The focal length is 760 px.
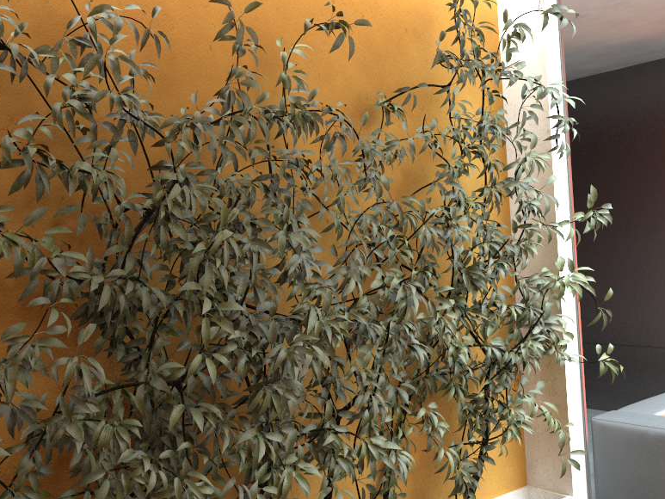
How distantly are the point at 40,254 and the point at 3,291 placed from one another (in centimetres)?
28

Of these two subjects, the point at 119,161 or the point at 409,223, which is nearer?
the point at 119,161

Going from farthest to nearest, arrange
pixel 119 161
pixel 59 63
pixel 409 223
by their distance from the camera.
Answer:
pixel 409 223 → pixel 119 161 → pixel 59 63

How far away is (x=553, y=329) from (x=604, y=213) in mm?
591

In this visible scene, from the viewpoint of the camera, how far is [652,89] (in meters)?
6.51

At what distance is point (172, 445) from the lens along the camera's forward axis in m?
2.36

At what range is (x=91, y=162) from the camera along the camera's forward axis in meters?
2.39

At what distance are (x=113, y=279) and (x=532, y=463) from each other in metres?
2.49

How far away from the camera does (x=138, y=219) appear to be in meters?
2.49

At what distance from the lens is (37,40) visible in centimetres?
229

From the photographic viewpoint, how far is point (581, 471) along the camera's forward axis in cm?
366

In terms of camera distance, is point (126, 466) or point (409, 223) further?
point (409, 223)

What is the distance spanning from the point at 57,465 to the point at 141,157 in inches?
39.8

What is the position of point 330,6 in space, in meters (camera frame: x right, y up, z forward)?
(-0.01, 0.98, 3.08)

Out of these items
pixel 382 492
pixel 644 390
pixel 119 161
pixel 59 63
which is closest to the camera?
pixel 59 63

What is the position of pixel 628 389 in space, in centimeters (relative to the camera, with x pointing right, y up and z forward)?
(258, -122, 682)

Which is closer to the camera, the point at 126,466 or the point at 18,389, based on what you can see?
the point at 126,466

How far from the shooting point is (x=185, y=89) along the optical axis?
8.61ft

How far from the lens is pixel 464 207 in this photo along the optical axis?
10.4ft

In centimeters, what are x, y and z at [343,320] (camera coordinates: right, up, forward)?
(3, -22, 237)

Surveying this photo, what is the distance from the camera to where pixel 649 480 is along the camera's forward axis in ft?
12.4

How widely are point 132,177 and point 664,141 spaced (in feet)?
17.3

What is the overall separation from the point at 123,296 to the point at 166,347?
1.65ft
